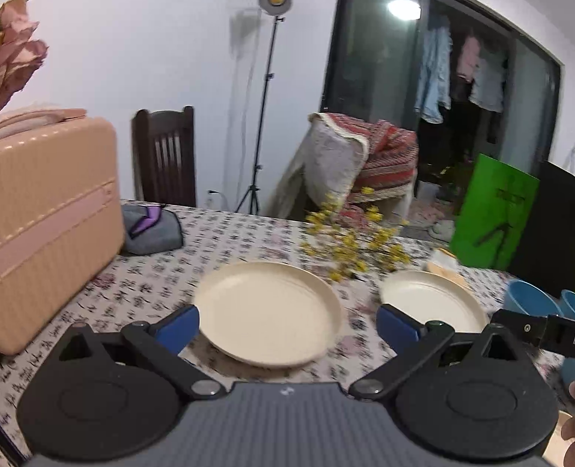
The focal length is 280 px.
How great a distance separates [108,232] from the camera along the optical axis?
381mm

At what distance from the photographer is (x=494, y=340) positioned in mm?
78

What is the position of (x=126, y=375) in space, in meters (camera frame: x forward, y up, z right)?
(0.056, -0.036, -0.042)

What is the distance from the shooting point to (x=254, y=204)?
1.854m

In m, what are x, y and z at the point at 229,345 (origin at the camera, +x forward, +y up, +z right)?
(0.318, -0.137, -0.072)

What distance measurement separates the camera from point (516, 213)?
533 millimetres

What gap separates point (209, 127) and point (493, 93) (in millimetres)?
3049

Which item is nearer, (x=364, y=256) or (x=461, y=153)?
(x=364, y=256)

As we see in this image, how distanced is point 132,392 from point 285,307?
35.9 centimetres

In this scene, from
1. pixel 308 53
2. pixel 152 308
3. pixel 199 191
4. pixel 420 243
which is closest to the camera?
pixel 152 308

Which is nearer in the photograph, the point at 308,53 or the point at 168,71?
the point at 168,71

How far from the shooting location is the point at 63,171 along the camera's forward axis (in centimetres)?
25.7

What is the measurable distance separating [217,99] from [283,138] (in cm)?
52.4

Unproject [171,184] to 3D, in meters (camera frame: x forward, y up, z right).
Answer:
(0.953, 0.183, -0.427)

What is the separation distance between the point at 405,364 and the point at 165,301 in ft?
1.213

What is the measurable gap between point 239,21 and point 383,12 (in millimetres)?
1114

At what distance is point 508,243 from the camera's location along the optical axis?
0.577 metres

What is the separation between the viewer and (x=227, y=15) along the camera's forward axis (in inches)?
45.67

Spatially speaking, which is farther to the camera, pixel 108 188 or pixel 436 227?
pixel 436 227

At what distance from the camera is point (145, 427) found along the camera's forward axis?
40 mm

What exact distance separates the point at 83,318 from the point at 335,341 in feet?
1.155

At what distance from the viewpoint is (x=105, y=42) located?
423 mm

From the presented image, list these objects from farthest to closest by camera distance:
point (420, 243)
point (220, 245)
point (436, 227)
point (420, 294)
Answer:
point (436, 227) > point (420, 243) > point (220, 245) > point (420, 294)
